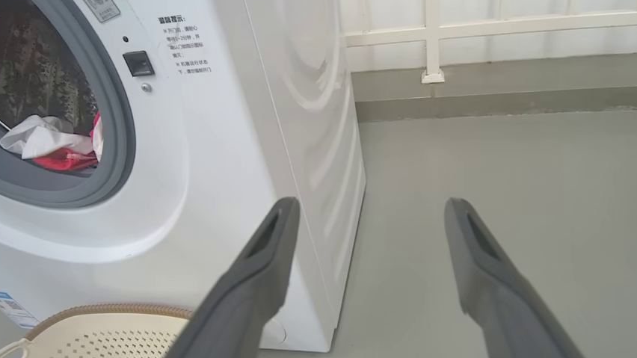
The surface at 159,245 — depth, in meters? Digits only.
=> 0.452
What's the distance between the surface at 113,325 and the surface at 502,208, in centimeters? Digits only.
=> 67.7
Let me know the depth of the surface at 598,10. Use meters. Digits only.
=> 0.892
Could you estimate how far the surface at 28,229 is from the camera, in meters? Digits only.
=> 0.524
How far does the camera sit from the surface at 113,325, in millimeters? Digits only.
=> 559
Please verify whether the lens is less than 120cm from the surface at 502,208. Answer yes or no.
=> yes
